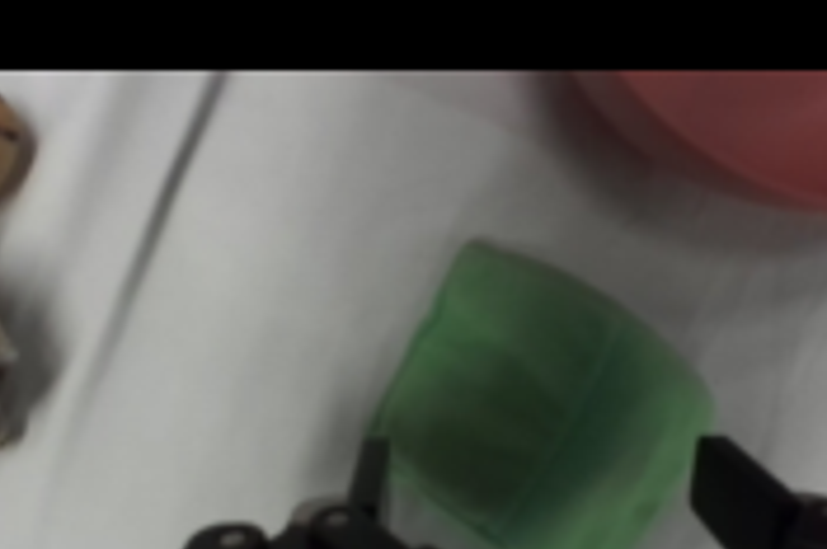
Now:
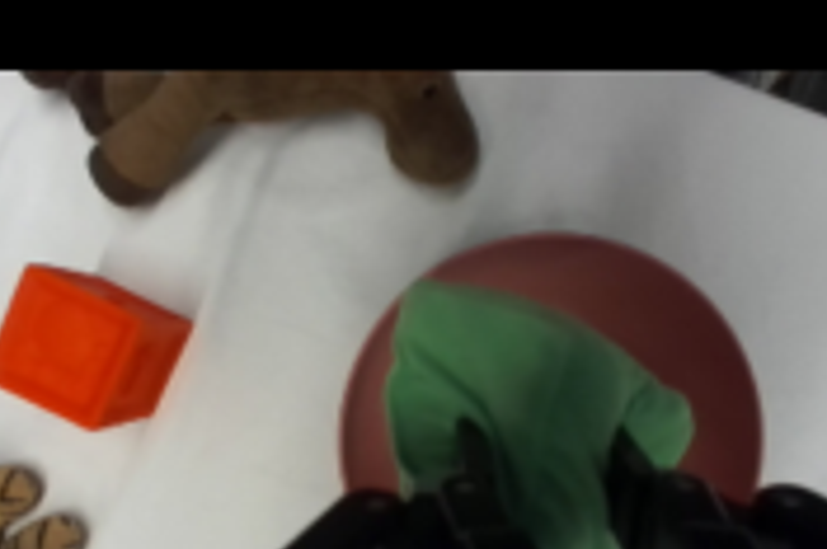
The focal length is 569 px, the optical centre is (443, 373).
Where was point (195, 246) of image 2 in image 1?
out of view
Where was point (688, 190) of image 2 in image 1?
out of view
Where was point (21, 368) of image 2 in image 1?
out of view
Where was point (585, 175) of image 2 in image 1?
out of view
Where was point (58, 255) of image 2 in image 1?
out of view
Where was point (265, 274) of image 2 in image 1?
out of view
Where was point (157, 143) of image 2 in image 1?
out of view
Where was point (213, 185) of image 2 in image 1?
out of view
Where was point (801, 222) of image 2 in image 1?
out of view
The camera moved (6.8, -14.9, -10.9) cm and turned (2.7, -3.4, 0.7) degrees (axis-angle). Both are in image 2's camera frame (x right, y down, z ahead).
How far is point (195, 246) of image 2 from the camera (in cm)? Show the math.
Match in image 1: out of view, so can't triangulate
Estimated depth ≈ 29.4 cm
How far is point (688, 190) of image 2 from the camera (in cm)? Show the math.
Match in image 1: out of view, so can't triangulate
Estimated depth ≈ 29.1 cm
